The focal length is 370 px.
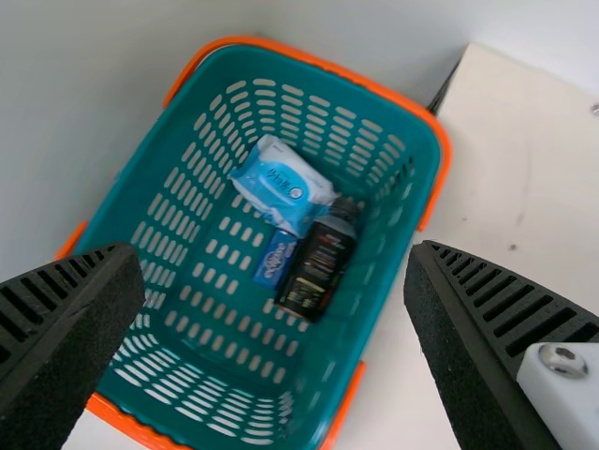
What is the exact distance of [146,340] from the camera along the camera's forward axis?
434 millimetres

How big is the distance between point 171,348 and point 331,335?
218 mm

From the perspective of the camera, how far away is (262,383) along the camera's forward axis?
1.541ft

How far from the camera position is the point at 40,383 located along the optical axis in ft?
0.22

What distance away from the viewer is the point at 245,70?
0.41 metres

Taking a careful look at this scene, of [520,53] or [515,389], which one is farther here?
[520,53]

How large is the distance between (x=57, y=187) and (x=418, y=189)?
15.23 inches

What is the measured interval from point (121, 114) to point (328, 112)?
0.833 ft

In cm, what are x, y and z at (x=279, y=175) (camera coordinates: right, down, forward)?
(-2.8, -5.9, 50.2)

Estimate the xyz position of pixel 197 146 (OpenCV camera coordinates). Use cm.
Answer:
(-11.5, -8.2, 41.3)

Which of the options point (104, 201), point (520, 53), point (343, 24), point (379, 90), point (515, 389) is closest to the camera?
point (515, 389)

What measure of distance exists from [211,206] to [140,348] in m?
0.20

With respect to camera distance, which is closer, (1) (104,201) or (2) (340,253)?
(1) (104,201)

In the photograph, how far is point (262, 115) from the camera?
1.604 ft

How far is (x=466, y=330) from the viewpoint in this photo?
0.08m

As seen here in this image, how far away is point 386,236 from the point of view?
0.37 m

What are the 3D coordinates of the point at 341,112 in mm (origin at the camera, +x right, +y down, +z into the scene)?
(49, -125, 427)

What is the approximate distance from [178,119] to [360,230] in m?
0.26

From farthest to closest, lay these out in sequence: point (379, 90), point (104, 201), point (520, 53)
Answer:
point (520, 53) > point (379, 90) > point (104, 201)

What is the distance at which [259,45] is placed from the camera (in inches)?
14.94

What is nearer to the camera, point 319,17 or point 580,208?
point 580,208

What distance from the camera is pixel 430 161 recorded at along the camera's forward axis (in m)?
0.35

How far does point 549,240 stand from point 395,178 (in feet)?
0.59
